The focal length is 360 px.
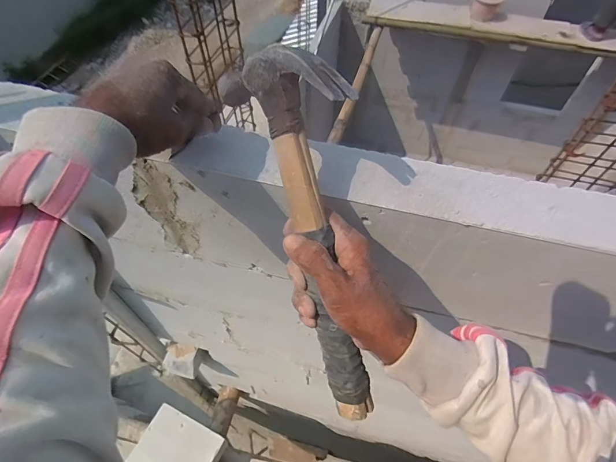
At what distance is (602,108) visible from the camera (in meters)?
1.178

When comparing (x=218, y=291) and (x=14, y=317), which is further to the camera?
(x=218, y=291)

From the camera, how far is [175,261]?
579 mm

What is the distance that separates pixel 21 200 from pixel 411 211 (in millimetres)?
297

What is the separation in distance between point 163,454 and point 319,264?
1056mm

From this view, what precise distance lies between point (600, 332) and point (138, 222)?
607mm

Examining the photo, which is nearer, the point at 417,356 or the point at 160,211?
the point at 417,356

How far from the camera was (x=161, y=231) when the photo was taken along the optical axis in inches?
20.03

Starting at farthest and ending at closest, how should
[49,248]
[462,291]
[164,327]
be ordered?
[164,327] > [462,291] > [49,248]

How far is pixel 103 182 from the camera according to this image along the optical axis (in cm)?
21.9

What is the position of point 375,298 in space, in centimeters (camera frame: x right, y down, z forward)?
(5.4, 5.4, 29.2)

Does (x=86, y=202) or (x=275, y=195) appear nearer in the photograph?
(x=86, y=202)

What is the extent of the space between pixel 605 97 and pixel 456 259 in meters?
1.179

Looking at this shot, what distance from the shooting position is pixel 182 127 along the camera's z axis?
31.3cm

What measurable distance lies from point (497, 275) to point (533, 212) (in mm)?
83

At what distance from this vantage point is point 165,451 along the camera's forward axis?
1049 mm

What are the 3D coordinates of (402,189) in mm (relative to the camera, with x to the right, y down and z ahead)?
(95, -42, 367)

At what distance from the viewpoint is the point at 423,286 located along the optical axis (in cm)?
45.5

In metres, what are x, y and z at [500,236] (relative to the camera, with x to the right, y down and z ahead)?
(0.183, 0.005, 0.347)

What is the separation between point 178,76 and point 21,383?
244 millimetres

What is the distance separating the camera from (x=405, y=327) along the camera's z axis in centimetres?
29.7

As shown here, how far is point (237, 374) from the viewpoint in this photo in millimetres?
1165

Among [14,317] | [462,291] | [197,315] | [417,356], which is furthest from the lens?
[197,315]
